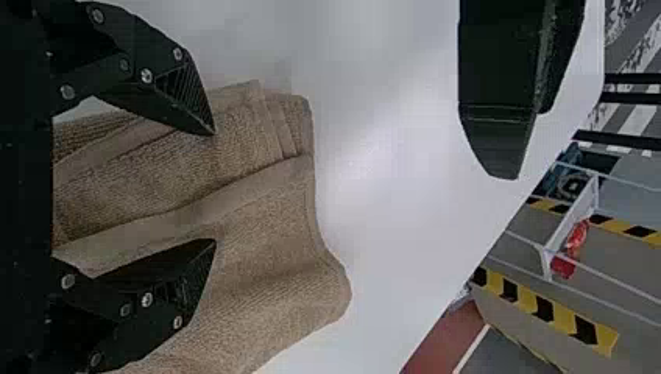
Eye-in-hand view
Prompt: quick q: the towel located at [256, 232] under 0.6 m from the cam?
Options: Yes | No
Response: Yes

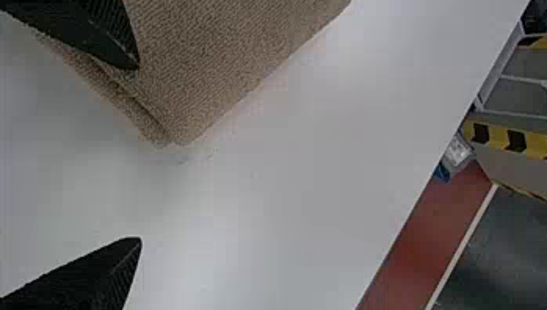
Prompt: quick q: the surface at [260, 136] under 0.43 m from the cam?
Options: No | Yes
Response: Yes

